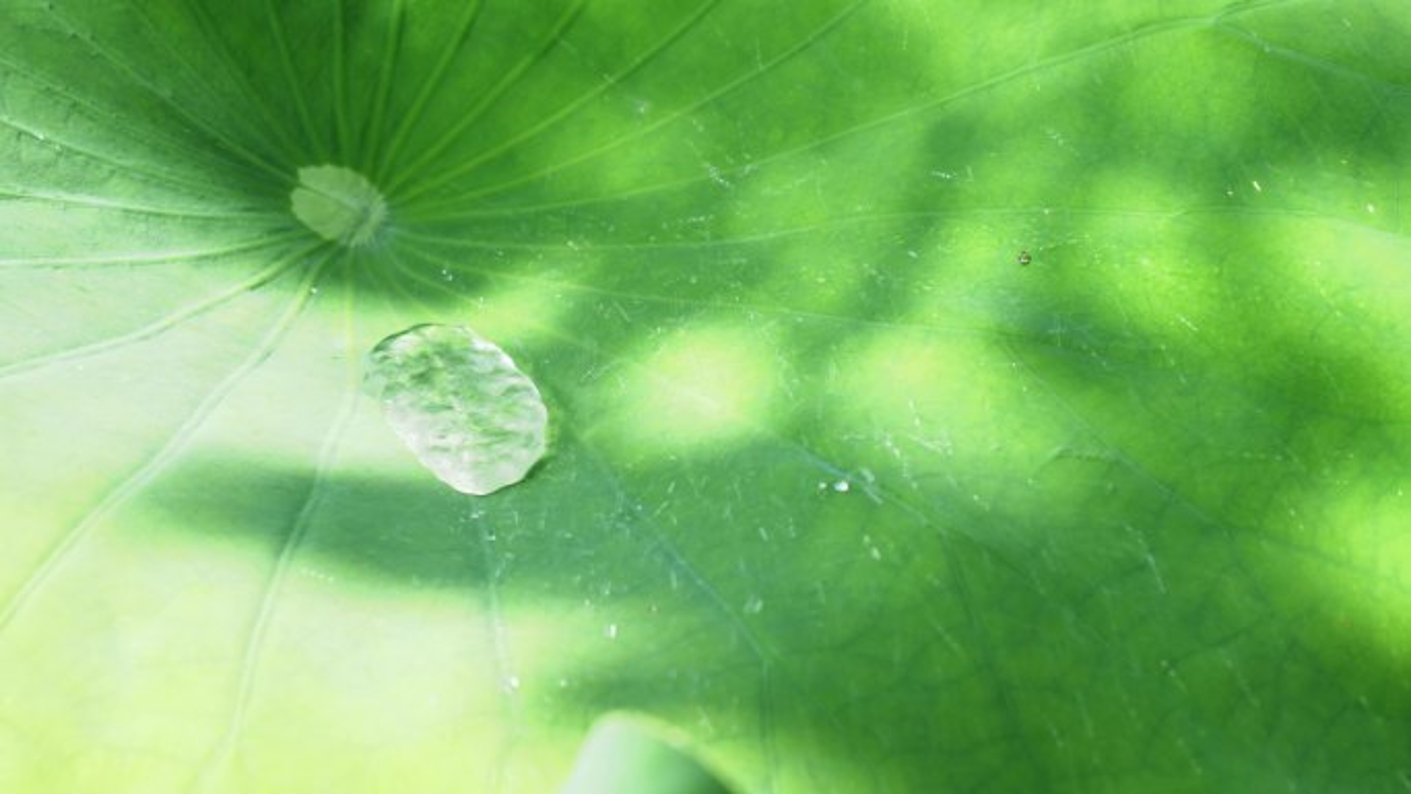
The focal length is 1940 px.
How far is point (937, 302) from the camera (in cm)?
29.4
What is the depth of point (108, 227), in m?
0.317
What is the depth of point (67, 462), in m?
0.279
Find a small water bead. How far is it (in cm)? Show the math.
Location: (458, 407)
Endpoints: (384, 339), (531, 467)
Size in the image = sqrt((531 - 384)**2 + (467 - 339)**2) = 195 px
Real size ~ 3.0 cm
Depth = focal length * real size / size in the image = 1940 * 3.0 / 195 = 29.8 cm
